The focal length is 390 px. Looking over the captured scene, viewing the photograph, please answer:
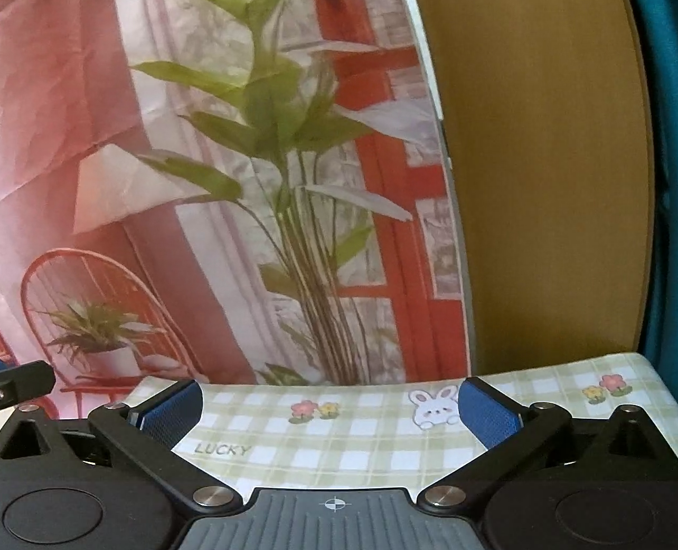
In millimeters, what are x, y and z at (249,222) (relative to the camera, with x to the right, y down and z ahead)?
(-130, -77, 565)

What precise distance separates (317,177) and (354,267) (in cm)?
14.0

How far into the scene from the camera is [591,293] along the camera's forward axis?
0.521 metres

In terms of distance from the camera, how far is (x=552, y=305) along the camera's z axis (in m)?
0.553

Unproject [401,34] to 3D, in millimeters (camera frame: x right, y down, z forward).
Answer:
(78, -299, 422)

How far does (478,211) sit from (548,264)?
13.6 centimetres

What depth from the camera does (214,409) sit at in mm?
633

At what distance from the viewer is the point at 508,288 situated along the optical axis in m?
0.563

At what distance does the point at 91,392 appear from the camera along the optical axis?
0.827 metres

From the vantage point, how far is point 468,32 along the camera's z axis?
1.426 ft

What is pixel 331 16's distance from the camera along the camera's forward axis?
42.1 cm

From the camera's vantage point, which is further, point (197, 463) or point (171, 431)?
point (197, 463)

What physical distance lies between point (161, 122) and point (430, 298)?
47.1cm

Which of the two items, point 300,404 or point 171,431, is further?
point 300,404

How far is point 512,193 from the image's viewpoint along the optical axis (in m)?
0.508

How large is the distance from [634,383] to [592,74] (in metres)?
0.436

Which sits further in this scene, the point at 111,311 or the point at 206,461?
the point at 111,311
